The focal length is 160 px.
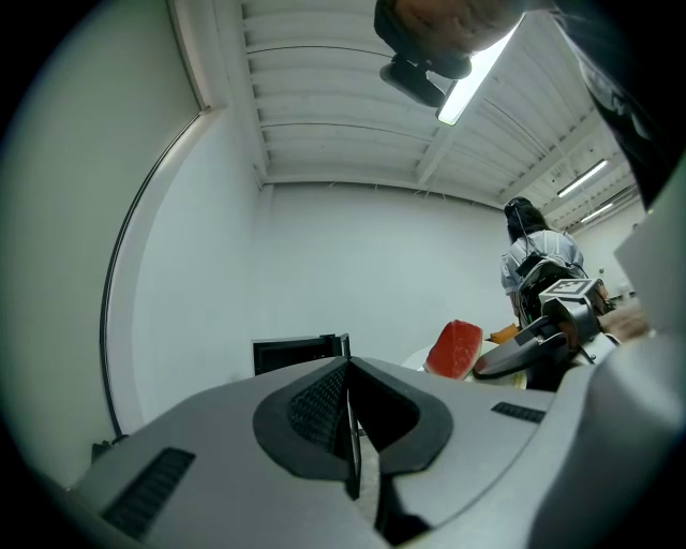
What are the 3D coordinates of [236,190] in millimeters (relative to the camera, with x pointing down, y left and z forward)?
(-707, 900, 1106)

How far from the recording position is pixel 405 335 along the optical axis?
1.47 m

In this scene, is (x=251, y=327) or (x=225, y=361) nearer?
(x=225, y=361)

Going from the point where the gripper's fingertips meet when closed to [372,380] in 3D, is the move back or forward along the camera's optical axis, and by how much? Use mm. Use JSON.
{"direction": "back", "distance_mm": 29}

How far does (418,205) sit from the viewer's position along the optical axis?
181.9cm

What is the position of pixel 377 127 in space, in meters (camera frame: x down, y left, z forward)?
(-1.514, -0.337, 1.290)

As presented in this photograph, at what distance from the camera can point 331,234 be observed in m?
1.61

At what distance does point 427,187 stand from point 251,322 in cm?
252.9

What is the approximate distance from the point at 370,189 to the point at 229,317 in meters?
1.94

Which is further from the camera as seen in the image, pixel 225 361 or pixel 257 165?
pixel 257 165

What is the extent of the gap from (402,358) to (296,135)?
2.49 meters

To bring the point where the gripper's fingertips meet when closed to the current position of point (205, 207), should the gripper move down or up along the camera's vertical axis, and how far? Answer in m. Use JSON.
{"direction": "up", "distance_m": 0.464}

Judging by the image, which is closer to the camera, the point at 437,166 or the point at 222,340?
the point at 222,340

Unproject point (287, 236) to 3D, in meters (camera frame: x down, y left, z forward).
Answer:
(-0.391, 0.573, 1.554)

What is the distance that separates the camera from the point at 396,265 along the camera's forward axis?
5.287 ft

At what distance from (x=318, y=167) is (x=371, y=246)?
44.67 inches

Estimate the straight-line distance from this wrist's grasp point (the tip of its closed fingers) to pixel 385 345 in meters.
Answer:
1.50

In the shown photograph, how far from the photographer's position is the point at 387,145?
4.858 feet

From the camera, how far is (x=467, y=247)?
5.781ft

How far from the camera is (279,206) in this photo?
1.62 m

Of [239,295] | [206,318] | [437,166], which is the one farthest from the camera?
[437,166]

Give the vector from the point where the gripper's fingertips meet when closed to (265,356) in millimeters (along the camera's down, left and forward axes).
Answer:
(307, 359, 518)

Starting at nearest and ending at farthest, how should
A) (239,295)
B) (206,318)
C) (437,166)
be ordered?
(206,318) → (239,295) → (437,166)

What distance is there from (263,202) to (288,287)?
1.00 m

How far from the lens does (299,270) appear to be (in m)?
1.49

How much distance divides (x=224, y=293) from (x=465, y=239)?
260.6 cm

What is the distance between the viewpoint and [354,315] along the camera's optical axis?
1.46 meters
